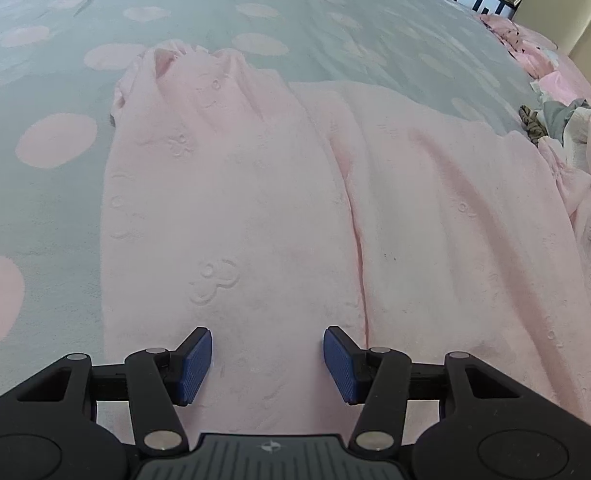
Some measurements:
pixel (489, 64) z-depth: 0.677m
pixel (97, 388) distance from viewpoint: 0.080m
pixel (121, 266) depth: 0.164m
distance between pixel (239, 412) and pixel (97, 388): 0.073m
distance from camera to pixel (65, 248): 0.188m
point-to-point distance pixel (489, 64)–pixel (65, 248): 0.877m
depth reading for pixel (28, 85): 0.260m
distance camera to pixel (235, 394): 0.142m
